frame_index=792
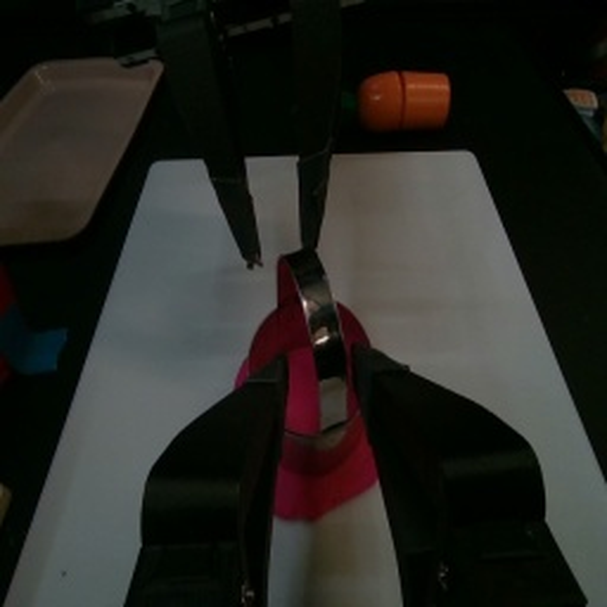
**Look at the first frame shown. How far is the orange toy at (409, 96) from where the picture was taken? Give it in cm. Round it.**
The depth is 29 cm.

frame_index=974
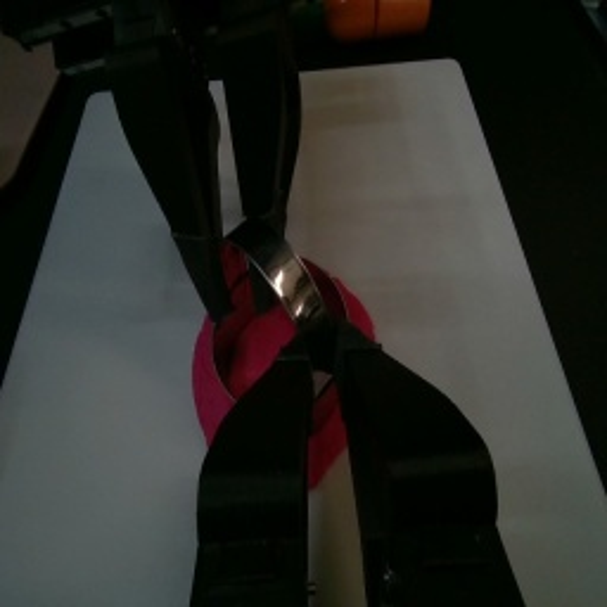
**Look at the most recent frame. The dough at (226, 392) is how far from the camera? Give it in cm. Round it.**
13 cm from the camera.

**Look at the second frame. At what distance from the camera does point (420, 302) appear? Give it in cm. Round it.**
Its depth is about 17 cm.

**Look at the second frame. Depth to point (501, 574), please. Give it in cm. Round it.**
6 cm, roughly.

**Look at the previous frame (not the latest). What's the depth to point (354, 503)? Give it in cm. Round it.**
Roughly 17 cm from the viewpoint.

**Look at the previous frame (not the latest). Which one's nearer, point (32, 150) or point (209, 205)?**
The nearer one is point (209, 205).

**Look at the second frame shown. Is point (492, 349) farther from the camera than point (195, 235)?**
yep

